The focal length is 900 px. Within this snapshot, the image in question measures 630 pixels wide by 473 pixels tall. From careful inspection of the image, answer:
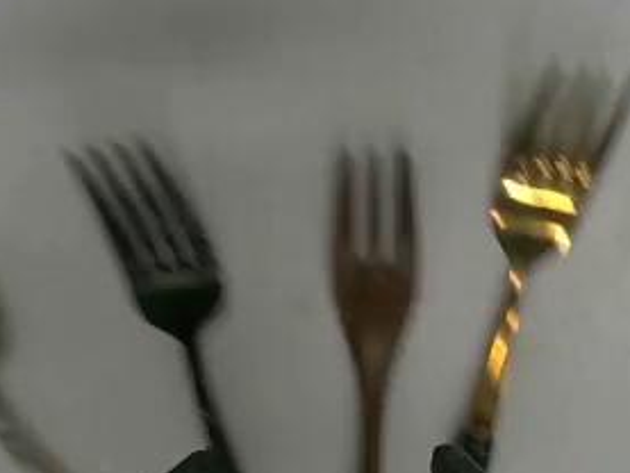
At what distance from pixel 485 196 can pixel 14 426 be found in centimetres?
15.5

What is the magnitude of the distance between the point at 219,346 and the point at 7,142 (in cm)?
7.7

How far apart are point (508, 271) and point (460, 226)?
1.8 centimetres

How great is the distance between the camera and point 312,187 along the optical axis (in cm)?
23.6

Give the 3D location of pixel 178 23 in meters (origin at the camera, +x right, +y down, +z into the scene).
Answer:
(-0.032, -0.050, 0.225)

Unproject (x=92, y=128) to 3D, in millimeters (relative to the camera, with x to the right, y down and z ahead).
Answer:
(-56, -27, 235)

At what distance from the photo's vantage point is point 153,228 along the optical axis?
0.783ft

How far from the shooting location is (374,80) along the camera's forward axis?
0.740 ft

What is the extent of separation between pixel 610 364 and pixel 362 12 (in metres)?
0.12

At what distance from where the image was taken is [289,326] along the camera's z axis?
25.2cm

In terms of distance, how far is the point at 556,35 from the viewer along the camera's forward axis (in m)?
0.22

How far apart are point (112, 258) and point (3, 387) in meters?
0.06

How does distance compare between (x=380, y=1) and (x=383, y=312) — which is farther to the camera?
(x=383, y=312)

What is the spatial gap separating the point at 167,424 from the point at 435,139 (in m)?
0.12

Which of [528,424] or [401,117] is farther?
[528,424]

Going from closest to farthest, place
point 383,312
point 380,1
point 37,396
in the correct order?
1. point 380,1
2. point 383,312
3. point 37,396

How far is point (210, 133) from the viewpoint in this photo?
0.23 m

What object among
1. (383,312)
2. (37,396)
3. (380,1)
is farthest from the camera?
(37,396)

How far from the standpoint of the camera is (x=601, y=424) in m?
0.26

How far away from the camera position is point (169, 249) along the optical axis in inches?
9.41

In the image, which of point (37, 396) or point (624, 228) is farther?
point (37, 396)

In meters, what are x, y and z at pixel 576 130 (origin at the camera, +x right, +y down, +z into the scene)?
(0.065, -0.026, 0.224)

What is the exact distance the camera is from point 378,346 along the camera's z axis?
0.812 feet
